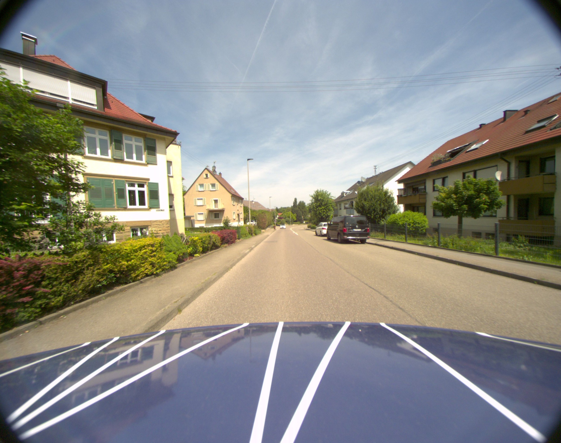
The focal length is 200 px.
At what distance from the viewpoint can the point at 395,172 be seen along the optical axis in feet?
103

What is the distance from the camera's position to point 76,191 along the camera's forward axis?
12.4ft

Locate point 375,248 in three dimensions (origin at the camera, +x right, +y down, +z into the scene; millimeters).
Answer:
(5569, 1492, 11660)

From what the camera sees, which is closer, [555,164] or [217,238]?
[217,238]

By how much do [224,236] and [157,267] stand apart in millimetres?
5729

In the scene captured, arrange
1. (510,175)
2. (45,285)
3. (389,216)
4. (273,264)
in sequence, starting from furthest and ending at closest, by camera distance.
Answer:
(389,216)
(510,175)
(273,264)
(45,285)

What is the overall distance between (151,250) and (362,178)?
46.9 m

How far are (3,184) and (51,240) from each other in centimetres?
102

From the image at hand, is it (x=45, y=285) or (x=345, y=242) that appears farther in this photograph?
(x=345, y=242)

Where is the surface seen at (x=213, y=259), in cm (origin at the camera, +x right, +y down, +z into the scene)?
(-287, 150, 833)

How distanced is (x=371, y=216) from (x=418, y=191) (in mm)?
7967

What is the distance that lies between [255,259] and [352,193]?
37.7m

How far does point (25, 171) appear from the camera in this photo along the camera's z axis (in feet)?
9.38

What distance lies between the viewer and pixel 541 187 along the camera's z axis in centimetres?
1160

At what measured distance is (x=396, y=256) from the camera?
29.6 feet

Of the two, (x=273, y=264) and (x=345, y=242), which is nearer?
(x=273, y=264)

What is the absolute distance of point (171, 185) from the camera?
58.1ft

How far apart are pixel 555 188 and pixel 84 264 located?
70.3 ft

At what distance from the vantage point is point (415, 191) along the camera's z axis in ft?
81.2

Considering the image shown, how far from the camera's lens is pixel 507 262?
649cm

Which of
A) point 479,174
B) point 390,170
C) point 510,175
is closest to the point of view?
point 510,175

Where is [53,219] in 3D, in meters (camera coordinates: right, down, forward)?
(-3.84, -0.07, 3.31)

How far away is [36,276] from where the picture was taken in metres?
2.80
